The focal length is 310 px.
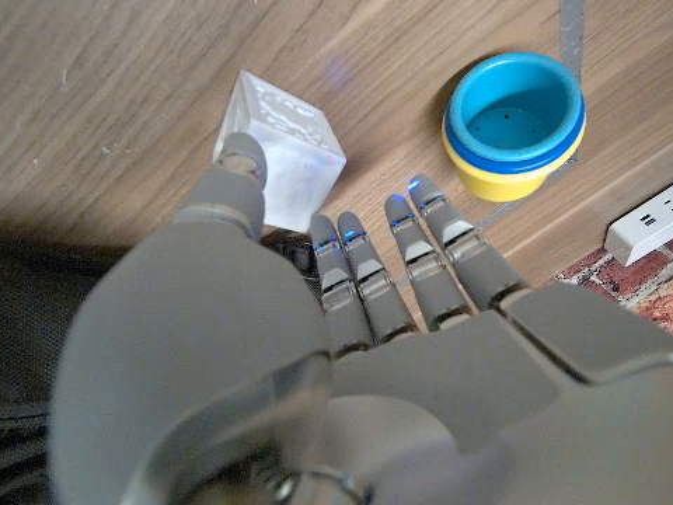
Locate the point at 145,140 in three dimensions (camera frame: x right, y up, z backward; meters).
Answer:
(-0.108, 0.058, -0.191)

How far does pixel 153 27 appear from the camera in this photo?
15.8 centimetres

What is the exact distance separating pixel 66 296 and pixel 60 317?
0.019 metres

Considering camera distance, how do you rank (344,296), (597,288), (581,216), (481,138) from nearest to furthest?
(344,296) < (481,138) < (581,216) < (597,288)

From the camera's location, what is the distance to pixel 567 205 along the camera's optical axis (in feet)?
1.207

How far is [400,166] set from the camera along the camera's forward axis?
253 mm

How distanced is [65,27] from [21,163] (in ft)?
0.243

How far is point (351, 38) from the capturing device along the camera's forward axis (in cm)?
18.2

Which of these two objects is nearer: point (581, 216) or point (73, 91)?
point (73, 91)

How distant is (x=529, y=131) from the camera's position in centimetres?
21.5

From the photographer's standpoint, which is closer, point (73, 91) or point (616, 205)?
point (73, 91)

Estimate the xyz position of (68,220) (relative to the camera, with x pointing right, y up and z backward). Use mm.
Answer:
(-166, 18, -210)

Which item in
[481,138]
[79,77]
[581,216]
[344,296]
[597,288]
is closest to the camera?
[344,296]

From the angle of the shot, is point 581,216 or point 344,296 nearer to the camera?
point 344,296

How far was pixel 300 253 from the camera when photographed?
25.4 cm

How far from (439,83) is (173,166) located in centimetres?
18.3

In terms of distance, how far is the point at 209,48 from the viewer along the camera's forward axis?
169 millimetres

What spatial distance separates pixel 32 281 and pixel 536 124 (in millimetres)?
323

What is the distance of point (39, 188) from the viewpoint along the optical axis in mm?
193

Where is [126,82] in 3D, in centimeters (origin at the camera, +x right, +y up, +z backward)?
(-10.5, 7.9, -17.0)

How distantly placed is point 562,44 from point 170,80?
264 mm

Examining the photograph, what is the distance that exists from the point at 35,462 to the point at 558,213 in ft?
1.640

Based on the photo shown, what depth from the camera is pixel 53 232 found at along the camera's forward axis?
8.38 inches
